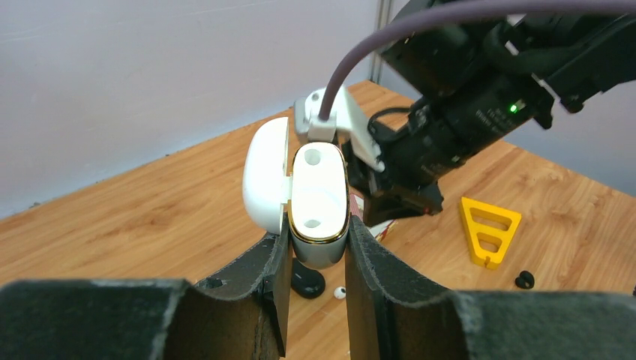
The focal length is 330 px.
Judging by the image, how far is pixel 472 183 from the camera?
23.96 inches

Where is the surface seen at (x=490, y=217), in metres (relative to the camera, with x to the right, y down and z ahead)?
(0.275, 0.057, 0.534)

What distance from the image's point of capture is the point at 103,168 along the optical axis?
1.914 feet

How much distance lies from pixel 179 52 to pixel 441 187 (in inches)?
20.97

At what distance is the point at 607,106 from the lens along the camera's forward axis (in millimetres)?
612

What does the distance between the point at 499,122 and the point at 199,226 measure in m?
0.435

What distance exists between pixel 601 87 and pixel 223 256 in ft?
1.451

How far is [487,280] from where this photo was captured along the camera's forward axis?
17.63 inches

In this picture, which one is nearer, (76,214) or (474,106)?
(474,106)

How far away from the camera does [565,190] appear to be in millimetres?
604

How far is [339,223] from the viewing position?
11.6 centimetres

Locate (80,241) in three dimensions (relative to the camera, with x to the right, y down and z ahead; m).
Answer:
(-0.358, 0.086, 0.472)

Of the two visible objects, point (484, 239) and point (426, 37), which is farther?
point (484, 239)

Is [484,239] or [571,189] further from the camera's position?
[571,189]

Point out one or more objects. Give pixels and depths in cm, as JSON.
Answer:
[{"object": "white case", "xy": [319, 191], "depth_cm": 12.5}]

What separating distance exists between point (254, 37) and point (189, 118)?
0.213 m

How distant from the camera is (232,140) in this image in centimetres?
68.7

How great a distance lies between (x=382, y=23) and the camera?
88.2cm
